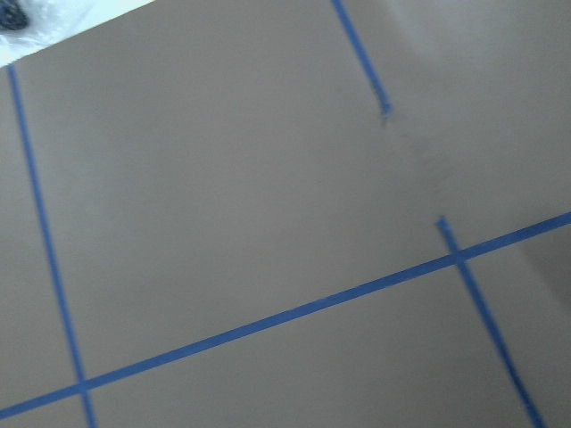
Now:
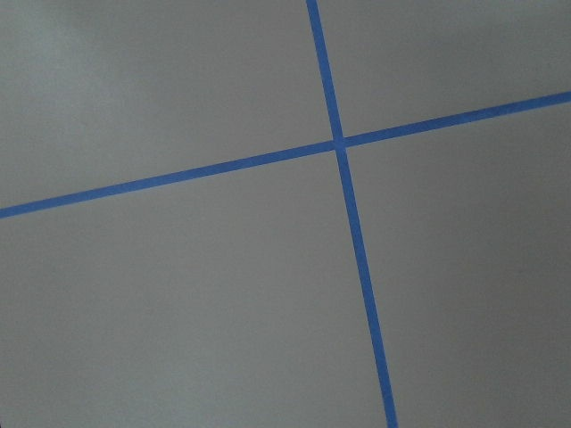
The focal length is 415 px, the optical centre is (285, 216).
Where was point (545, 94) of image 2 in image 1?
[345, 291]
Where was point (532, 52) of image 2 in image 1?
[327, 254]
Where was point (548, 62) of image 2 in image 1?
[343, 261]
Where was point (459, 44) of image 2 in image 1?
[262, 255]
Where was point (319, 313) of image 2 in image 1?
out of view
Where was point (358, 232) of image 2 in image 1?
out of view
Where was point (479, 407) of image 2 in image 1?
out of view
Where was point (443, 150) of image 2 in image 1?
[261, 357]
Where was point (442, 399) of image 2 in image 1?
out of view
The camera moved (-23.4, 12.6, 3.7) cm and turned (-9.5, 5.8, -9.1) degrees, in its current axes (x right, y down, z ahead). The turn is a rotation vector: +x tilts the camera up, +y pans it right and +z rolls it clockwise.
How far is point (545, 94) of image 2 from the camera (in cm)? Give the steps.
Match in image 1: (345, 291)
Lens distortion: small
Without the rotation = (345, 291) rotated by (9.5, -5.8, 9.1) degrees = (295, 226)
Disparity in x = 295 − 545 = -250 px
Pixels from centre = 295 − 285 = 10 px
Depth = (focal length × move right − pixels from centre × move ahead) / disparity = (415 × (-23.4) − 10 × 3.7) / (-250) = (-9711 − 37) / (-250) = -9748 / (-250) = 39.0 cm
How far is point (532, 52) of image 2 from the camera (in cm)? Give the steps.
Match in image 1: (327, 254)
Lens distortion: small
Without the rotation = (327, 254) rotated by (9.5, -5.8, 9.1) degrees = (284, 188)
Disparity in x = 284 − 532 = -248 px
Pixels from centre = 284 − 285 = -1 px
Depth = (focal length × move right − pixels from centre × move ahead) / disparity = (415 × (-23.4) − (-1) × 3.7) / (-248) = (-9711 − (-3.7)) / (-248) = -9707.3 / (-248) = 39.1 cm
